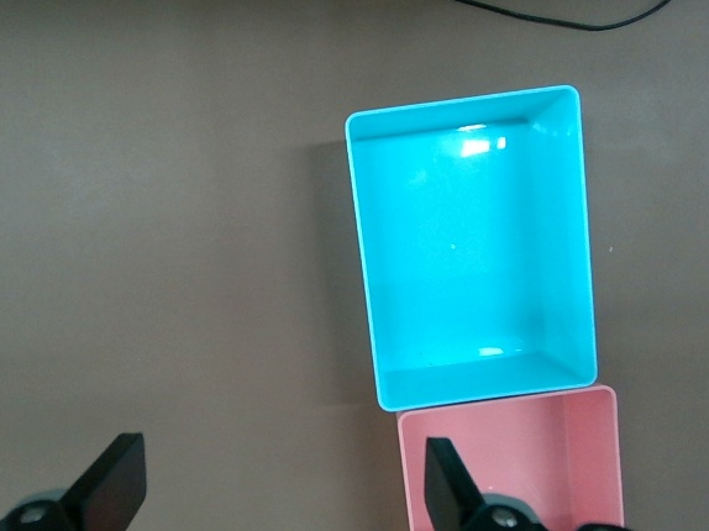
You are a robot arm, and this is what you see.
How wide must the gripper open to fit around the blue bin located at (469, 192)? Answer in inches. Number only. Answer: 9.8
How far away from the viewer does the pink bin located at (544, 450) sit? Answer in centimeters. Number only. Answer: 61.7
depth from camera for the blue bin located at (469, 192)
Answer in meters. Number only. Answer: 0.584
